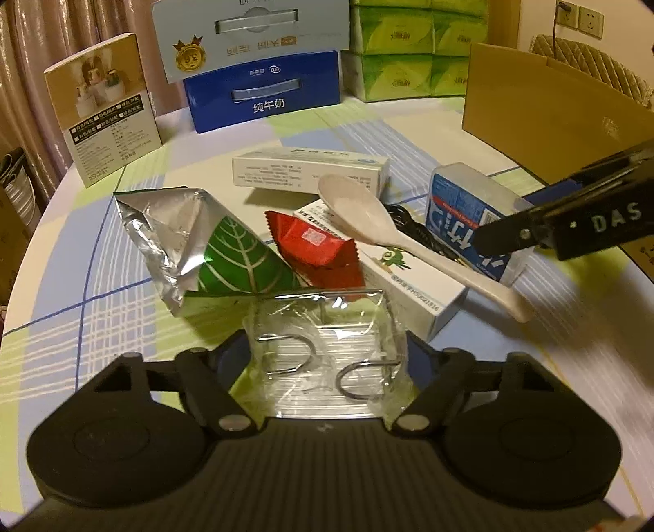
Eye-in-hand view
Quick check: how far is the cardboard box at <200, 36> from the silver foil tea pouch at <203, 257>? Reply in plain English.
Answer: Close to 33 centimetres.
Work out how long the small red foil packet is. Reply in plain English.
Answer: 6 centimetres.
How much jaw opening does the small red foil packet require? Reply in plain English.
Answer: I'd say 3 centimetres.
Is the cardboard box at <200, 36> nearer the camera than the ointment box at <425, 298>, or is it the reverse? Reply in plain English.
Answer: The ointment box, by the look of it.
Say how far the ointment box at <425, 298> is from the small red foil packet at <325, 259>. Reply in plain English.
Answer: roughly 6 centimetres
